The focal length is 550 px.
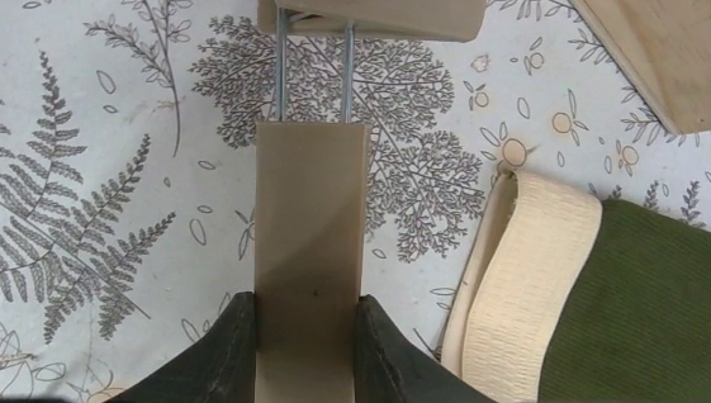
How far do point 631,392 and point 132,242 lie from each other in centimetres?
20.1

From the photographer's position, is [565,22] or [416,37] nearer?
[416,37]

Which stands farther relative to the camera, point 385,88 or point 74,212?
point 385,88

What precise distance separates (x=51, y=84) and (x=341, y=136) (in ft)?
0.37

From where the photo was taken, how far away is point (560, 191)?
210 mm

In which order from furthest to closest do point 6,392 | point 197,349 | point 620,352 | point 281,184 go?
point 620,352, point 6,392, point 281,184, point 197,349

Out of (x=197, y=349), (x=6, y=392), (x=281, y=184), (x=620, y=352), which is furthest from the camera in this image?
(x=620, y=352)

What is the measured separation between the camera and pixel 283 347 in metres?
0.14

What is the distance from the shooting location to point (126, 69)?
186 millimetres

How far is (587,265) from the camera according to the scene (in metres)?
0.22

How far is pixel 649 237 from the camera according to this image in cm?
22.4

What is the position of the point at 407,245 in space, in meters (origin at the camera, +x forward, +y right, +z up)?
(0.210, 0.019, -0.017)

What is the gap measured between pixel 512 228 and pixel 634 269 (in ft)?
0.19

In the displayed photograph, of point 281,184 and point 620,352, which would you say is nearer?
point 281,184

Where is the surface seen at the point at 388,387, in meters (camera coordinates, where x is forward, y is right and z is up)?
(0.085, 0.005, -0.029)

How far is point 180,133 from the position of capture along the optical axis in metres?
0.19

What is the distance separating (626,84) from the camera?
23.8 cm

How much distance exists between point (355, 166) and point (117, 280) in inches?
4.01

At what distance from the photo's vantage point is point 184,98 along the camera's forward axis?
0.19 metres

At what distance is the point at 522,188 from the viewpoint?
205 mm

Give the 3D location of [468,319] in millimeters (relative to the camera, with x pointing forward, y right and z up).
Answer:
(213, 43, -46)

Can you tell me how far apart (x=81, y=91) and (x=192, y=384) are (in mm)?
138

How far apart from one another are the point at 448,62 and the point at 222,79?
0.09 metres
